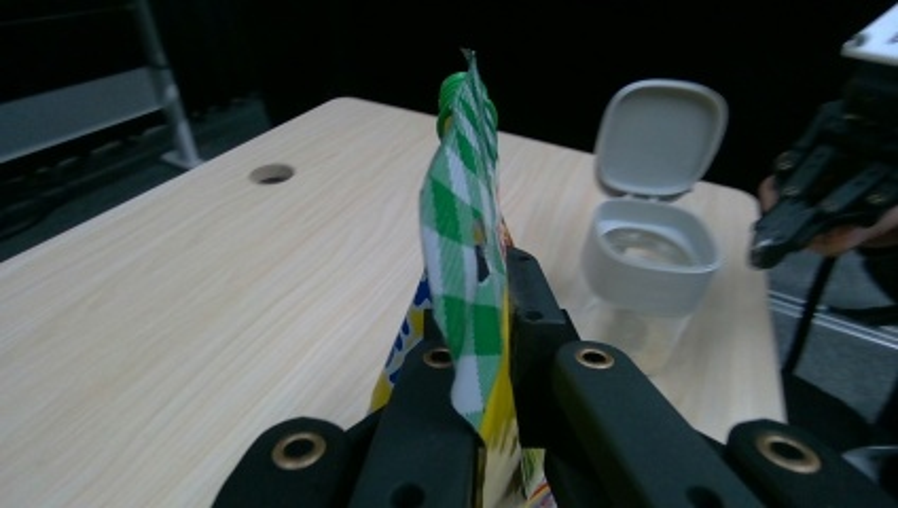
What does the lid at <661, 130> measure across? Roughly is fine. 8 cm
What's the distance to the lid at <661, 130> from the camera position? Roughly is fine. 30 cm
